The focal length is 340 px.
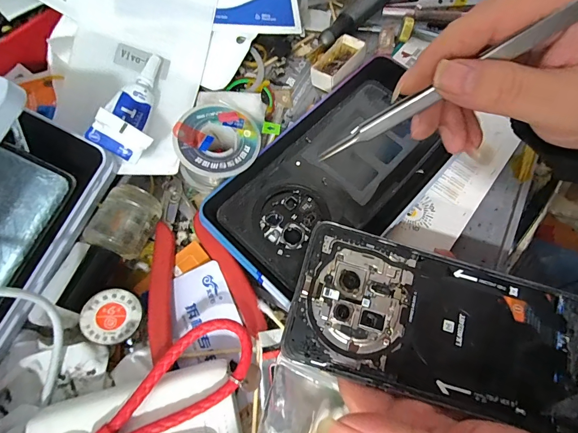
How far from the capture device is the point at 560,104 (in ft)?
0.48

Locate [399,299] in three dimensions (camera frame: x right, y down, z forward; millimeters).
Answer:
(59, 44, 181)

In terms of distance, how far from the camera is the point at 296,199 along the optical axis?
0.22 meters

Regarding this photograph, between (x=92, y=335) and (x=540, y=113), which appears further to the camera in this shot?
(x=92, y=335)

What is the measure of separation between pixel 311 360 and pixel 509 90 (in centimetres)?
15.6

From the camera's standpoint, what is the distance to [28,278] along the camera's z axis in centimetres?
19.3

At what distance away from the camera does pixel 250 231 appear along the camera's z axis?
0.703 ft

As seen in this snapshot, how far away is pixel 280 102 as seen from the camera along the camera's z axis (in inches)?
10.80

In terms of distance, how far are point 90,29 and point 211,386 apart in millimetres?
246

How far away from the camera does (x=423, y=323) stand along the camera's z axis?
178 millimetres

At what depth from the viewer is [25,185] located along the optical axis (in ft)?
0.63

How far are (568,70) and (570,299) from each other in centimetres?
12.2

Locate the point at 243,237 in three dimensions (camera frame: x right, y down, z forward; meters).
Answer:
(-0.027, 0.013, 0.212)

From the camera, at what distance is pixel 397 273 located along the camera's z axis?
18.5 centimetres

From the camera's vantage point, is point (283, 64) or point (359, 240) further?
point (283, 64)

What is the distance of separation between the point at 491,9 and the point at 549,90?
0.04m

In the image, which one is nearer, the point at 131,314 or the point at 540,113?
the point at 540,113

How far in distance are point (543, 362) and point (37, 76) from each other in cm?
37.3

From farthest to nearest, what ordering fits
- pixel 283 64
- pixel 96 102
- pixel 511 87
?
pixel 283 64
pixel 96 102
pixel 511 87

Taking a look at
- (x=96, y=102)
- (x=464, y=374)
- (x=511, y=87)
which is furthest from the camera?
(x=96, y=102)

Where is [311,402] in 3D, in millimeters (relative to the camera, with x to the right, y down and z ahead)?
(13, 108, 198)

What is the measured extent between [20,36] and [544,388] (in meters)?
0.39

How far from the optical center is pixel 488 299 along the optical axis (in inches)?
7.16
